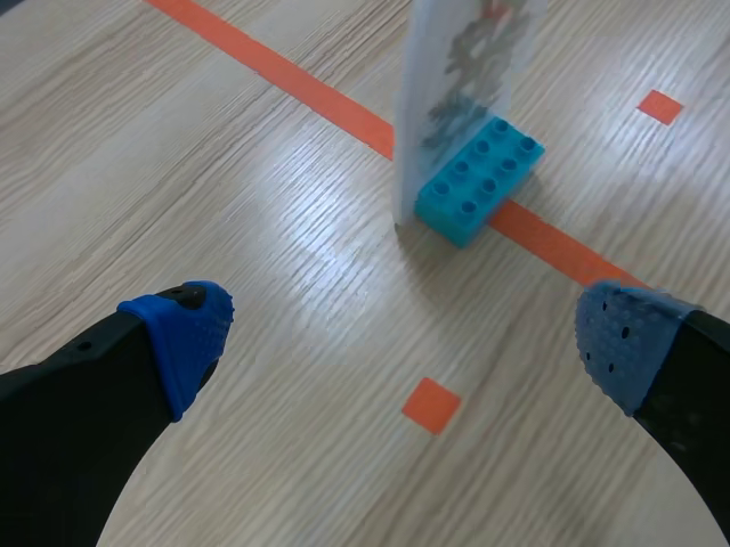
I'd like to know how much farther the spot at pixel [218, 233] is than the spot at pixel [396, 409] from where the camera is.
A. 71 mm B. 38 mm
B
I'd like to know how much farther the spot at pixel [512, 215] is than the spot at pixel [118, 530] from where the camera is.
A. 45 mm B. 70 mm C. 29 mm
A
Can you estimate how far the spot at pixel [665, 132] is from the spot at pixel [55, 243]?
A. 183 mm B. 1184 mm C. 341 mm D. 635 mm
C
